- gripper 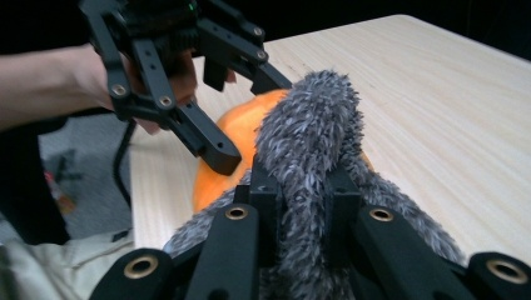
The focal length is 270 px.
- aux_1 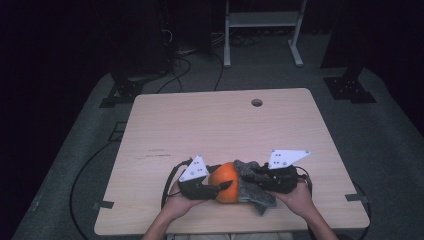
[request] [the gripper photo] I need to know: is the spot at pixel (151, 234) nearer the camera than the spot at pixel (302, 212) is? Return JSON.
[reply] {"value": false}
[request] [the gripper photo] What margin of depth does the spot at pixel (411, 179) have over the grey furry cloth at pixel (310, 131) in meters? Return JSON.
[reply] {"value_m": 0.193}
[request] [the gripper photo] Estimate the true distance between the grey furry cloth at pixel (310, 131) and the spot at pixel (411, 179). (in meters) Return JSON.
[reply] {"value_m": 0.238}
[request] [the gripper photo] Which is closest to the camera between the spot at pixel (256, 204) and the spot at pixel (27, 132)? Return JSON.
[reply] {"value": "spot at pixel (256, 204)"}
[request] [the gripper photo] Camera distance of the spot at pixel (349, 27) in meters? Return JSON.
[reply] {"value_m": 0.568}
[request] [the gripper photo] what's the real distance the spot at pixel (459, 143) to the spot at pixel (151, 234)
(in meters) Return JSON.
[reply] {"value_m": 0.337}
